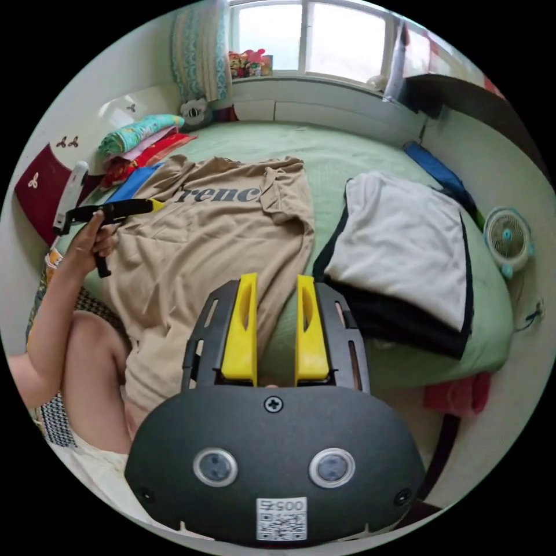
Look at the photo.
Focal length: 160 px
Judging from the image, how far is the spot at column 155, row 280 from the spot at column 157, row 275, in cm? About 1.0 centimeters, straight-line.
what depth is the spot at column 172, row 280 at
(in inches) 10.0 inches from the camera.
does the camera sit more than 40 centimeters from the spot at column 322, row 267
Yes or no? no
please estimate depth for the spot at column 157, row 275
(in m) Depth: 0.265 meters.
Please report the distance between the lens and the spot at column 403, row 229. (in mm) Somewhere near 201 millimeters.
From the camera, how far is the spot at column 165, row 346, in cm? Maybe 21.2 centimeters.
